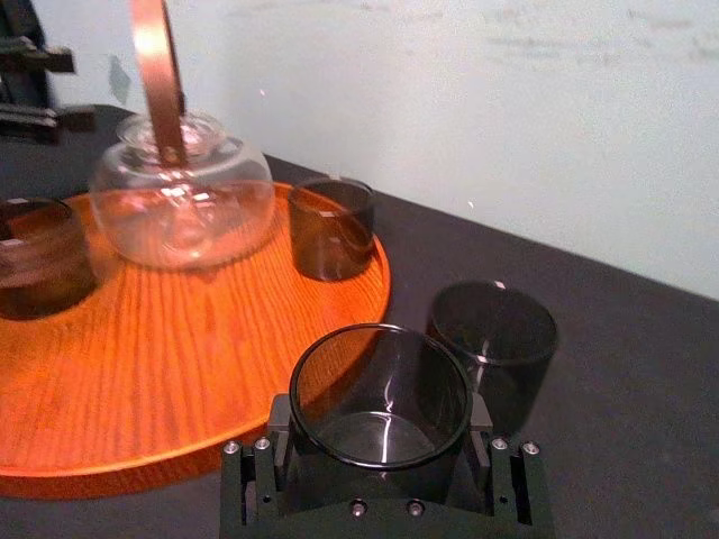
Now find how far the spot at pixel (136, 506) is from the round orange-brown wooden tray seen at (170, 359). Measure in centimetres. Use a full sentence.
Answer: Measured point to point, the round orange-brown wooden tray seen at (170, 359) and the spot at pixel (136, 506) are 9.0 cm apart.
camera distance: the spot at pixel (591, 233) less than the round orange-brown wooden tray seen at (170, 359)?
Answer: nope
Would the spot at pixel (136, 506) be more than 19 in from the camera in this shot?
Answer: nope
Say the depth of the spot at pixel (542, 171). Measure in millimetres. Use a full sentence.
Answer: From where the picture was taken, the spot at pixel (542, 171) is about 388 mm away.
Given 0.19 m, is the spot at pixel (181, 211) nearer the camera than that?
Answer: nope
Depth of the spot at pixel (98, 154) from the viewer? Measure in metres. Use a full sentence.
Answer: In camera coordinates, the spot at pixel (98, 154) has a depth of 0.566 m.
